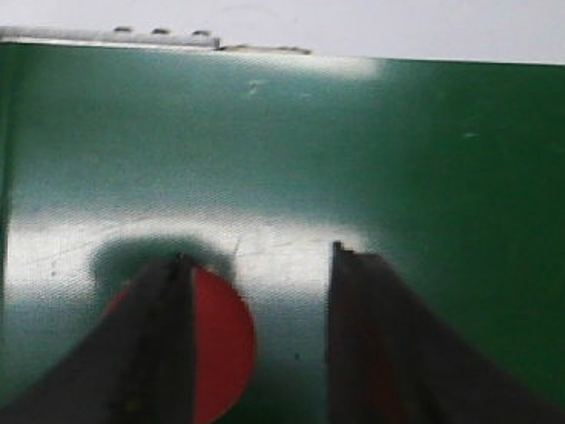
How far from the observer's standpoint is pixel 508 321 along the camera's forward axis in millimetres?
269

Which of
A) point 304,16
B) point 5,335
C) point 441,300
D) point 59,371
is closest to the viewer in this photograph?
point 59,371

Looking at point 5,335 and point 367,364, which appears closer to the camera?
point 367,364

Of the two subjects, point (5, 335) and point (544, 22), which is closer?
point (5, 335)

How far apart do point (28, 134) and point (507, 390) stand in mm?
203

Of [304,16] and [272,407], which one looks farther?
[304,16]

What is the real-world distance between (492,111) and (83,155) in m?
0.145

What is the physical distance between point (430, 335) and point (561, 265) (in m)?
0.194

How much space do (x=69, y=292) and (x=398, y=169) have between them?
0.391ft

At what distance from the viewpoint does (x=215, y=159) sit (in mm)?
258

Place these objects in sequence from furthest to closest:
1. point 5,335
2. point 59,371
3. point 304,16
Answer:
point 304,16
point 5,335
point 59,371

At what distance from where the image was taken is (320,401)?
10.23 inches

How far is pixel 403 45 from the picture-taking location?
34.0 centimetres

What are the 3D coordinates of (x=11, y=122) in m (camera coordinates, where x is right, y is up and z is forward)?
(-0.091, 0.030, 0.248)

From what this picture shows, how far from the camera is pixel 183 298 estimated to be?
11.5cm

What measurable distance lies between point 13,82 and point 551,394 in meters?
0.211

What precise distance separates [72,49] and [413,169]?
12.5cm

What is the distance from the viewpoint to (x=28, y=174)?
248 millimetres

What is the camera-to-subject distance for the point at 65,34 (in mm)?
251

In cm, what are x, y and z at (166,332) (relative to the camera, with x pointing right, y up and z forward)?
(-1.5, -1.6, 10.1)

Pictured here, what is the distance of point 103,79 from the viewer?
0.829 ft

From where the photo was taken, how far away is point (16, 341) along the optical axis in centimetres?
24.6

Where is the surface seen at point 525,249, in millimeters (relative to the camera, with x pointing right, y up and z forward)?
(85, -13, 271)
